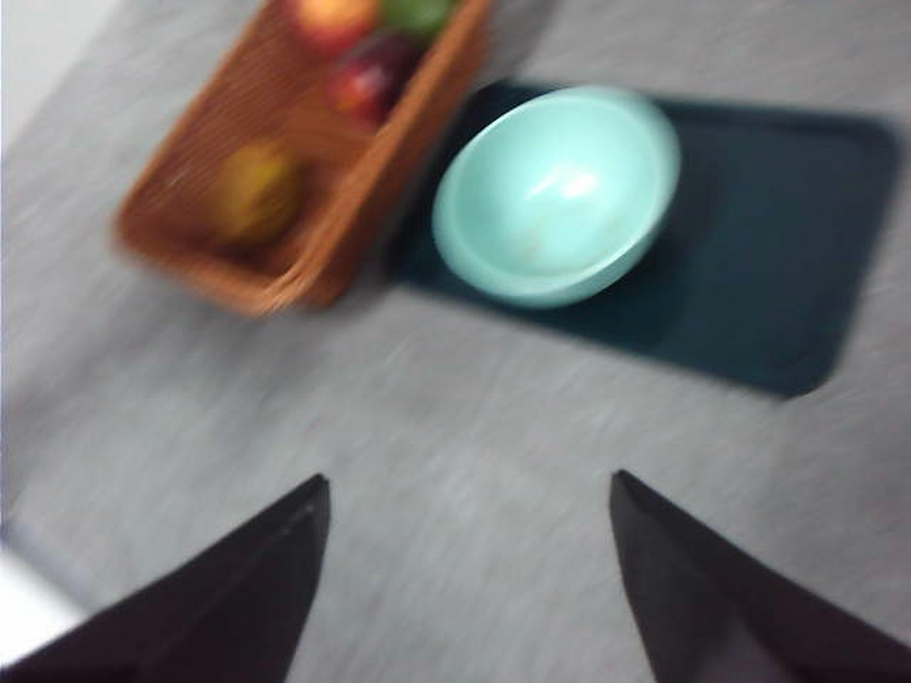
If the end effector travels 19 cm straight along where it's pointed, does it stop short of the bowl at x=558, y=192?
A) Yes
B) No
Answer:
A)
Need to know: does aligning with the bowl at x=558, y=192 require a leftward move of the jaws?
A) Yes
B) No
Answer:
B)
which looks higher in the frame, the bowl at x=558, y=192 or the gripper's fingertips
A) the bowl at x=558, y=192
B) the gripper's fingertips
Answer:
A)
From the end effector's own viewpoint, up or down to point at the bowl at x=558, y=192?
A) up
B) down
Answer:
A)
